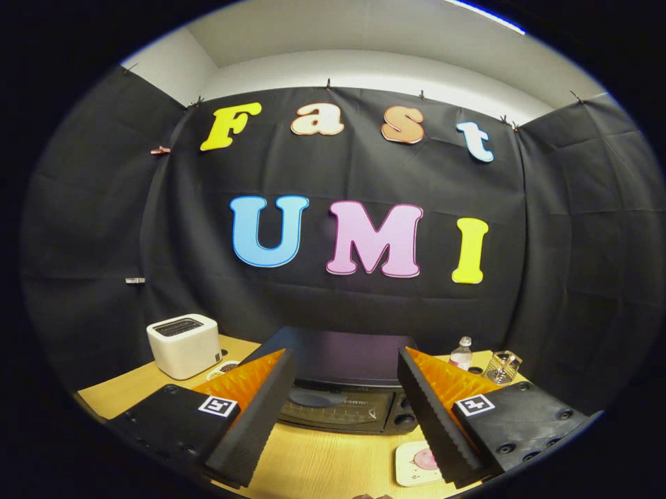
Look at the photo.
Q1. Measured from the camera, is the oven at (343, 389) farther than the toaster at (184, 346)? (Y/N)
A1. N

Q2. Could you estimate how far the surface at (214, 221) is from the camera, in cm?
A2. 83.6 centimeters

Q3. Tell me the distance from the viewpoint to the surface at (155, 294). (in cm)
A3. 81.9 centimeters

